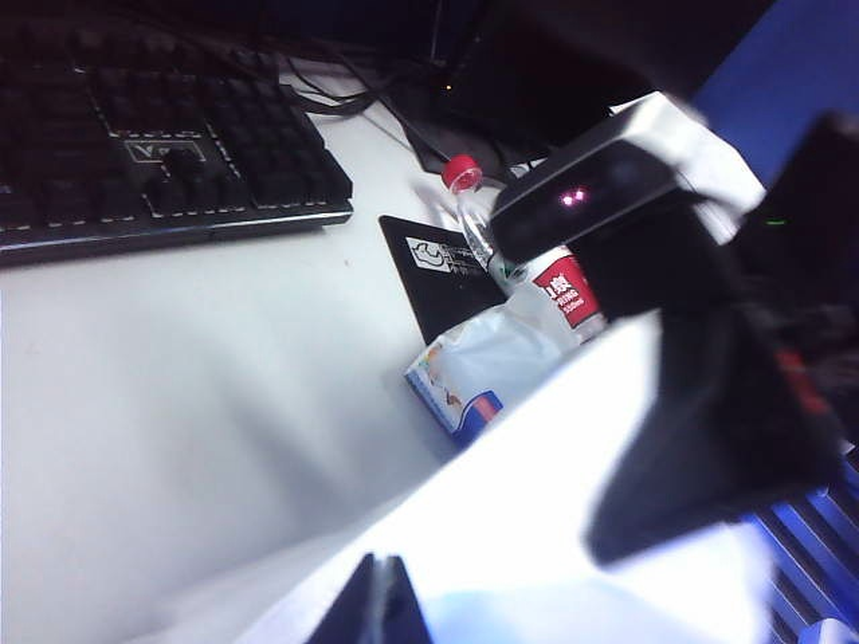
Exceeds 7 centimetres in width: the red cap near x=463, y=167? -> No.
